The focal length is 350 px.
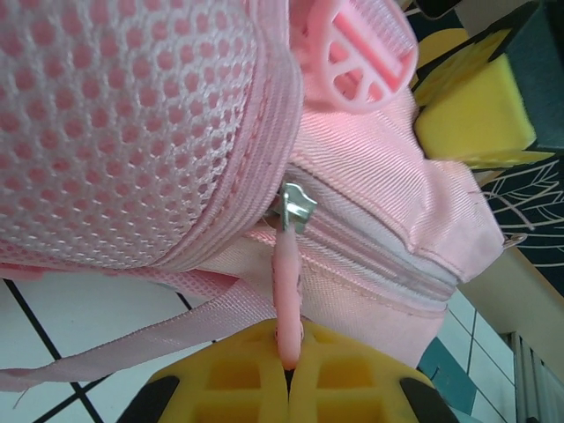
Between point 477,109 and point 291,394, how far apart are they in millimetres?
115

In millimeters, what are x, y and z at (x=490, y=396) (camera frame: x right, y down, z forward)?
(306, 266, 503)

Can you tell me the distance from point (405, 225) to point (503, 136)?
0.160ft

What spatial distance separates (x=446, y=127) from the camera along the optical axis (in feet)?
0.41

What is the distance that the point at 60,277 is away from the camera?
252 mm

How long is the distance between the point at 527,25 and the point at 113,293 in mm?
291

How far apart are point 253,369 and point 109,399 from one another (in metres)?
0.21

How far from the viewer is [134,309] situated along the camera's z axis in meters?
0.27

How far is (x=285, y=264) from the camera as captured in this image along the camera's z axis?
0.08m

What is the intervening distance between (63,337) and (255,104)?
241mm

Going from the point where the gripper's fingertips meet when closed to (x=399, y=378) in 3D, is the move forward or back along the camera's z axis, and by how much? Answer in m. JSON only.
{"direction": "back", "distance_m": 0.029}

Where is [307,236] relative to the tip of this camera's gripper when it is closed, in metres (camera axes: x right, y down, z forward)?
(0.006, -0.027, 0.008)

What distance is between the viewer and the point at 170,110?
0.180 feet

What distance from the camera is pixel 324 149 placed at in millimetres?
93

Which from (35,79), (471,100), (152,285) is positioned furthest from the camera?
(152,285)

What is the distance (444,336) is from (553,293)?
0.990 ft

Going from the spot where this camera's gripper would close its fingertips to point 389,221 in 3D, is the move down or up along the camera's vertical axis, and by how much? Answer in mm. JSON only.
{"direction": "up", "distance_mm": 32}

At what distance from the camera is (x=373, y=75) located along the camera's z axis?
0.296 feet

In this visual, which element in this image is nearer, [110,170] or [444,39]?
[110,170]

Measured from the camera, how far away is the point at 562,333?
668 millimetres

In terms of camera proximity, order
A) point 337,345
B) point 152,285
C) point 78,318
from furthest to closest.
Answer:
point 152,285, point 78,318, point 337,345

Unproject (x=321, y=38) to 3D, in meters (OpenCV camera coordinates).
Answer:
(0.010, -0.041, 0.082)

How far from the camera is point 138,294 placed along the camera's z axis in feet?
0.92

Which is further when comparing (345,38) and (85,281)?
(85,281)

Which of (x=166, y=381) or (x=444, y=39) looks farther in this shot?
(x=444, y=39)

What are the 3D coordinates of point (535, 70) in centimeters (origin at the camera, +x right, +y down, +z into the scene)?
(9.2, -5.2, 12.5)

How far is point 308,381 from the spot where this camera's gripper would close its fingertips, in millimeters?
30
